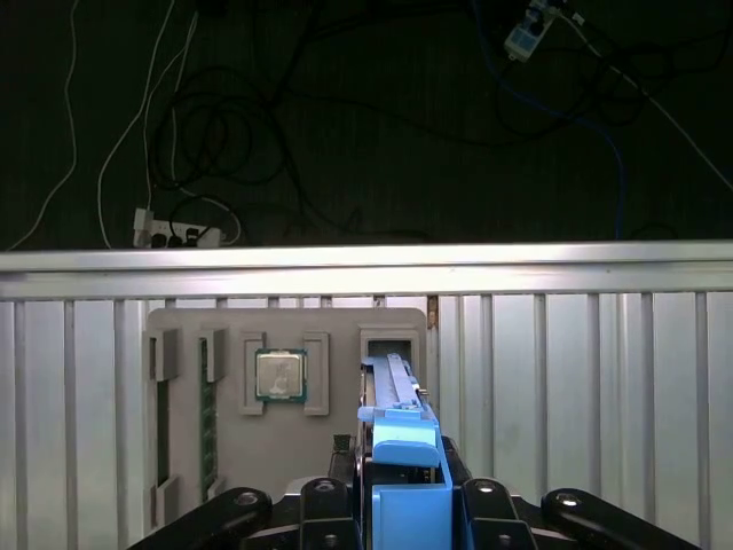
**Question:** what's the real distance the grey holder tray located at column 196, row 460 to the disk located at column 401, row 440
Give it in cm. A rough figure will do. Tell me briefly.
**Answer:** Approximately 26cm.

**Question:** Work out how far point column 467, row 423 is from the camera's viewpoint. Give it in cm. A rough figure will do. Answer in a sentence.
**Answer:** It's about 34cm away.

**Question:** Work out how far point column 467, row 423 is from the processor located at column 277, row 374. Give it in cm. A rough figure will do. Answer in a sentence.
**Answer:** That's roughly 15cm.

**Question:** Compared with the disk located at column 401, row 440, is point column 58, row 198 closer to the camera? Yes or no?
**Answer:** no

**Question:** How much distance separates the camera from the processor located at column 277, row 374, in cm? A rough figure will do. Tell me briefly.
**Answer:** 32cm or so.

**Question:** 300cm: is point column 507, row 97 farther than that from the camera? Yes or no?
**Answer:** no

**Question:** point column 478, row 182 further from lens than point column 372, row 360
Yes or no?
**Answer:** yes

